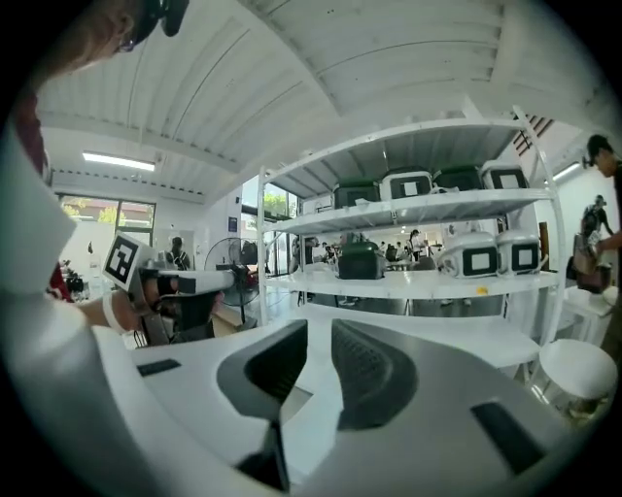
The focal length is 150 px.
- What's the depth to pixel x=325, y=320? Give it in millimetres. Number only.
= 1179
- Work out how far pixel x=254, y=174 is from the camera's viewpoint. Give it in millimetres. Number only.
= 2270
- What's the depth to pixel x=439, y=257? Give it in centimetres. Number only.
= 82.5
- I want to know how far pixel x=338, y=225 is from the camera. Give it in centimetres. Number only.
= 119.6
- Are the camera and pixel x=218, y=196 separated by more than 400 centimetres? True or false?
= false
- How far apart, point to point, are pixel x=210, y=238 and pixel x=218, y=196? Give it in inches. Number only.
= 44.3
